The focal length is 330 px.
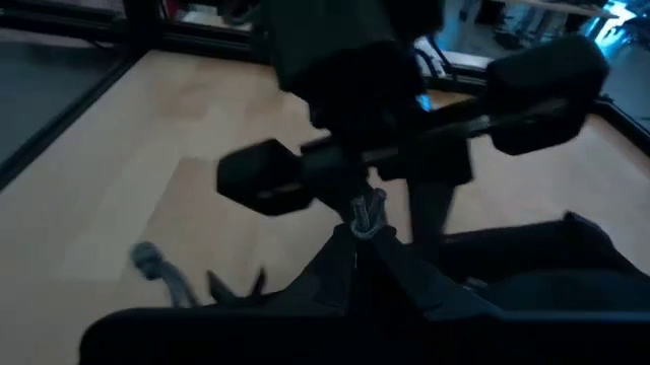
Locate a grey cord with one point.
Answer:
(163, 273)

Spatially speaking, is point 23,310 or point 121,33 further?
point 121,33

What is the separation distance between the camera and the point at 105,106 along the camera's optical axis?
35.6 centimetres

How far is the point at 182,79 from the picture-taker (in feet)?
1.38

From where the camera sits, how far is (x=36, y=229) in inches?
9.45

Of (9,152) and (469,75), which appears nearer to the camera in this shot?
(9,152)

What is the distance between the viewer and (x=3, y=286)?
0.21 meters

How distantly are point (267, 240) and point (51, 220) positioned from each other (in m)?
0.16

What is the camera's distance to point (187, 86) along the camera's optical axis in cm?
41.2

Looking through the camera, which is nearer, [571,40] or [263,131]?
[571,40]

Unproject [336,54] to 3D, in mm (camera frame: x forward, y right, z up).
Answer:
(117, 3, 47)

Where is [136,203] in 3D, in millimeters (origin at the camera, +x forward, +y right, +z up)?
(271, -159, -15)

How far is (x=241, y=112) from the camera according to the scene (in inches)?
15.34

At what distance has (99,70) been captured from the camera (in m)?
0.41

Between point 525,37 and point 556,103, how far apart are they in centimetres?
409.4

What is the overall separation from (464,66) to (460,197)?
12.03 inches

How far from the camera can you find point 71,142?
31.0cm

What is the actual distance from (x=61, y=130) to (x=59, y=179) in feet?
0.24
